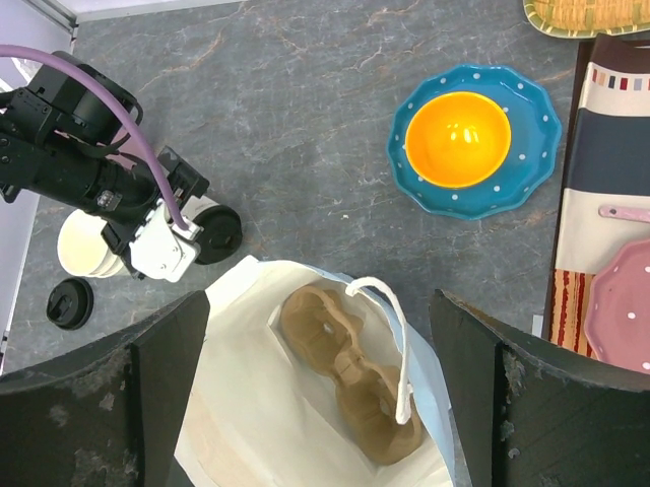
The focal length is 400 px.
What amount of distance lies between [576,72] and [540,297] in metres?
0.275

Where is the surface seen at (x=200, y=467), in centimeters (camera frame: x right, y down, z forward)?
(-8.8, 16.1, 28.3)

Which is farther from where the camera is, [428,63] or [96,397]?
[428,63]

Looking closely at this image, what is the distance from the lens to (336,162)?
1.822ft

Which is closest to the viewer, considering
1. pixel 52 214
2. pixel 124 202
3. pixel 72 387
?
pixel 72 387

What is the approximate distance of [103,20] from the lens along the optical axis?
30.03 inches

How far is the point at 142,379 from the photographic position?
0.096 m

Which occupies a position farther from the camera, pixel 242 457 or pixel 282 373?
pixel 282 373

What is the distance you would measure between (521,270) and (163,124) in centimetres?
59.3

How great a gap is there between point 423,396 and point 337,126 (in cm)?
41.7

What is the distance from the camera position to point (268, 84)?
61.3cm

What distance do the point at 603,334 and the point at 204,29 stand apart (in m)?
0.727

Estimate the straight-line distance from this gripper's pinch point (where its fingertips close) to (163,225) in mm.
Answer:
280

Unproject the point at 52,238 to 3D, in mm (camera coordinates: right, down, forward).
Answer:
(-493, -10, 715)

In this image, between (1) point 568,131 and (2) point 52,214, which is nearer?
(1) point 568,131

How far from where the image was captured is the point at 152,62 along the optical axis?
2.298 feet

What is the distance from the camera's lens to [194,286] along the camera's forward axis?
59.9 centimetres

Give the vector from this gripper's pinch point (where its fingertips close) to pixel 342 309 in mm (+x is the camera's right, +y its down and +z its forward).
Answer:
(24, 54, 304)

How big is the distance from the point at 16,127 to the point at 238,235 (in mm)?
286

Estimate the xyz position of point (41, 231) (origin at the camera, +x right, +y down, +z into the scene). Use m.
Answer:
(-0.522, -0.023, 0.727)

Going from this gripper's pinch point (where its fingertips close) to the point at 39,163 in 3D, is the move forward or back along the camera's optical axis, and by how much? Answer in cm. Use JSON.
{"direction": "forward", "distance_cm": 17.1}

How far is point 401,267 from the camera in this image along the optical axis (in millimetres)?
504

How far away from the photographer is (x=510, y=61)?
0.500m

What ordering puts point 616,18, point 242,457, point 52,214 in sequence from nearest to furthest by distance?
point 242,457, point 616,18, point 52,214

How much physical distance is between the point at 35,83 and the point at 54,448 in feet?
1.193

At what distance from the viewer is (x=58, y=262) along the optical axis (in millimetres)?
701

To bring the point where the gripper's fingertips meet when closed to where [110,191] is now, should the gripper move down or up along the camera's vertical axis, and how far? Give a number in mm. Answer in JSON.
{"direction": "up", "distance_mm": 71}
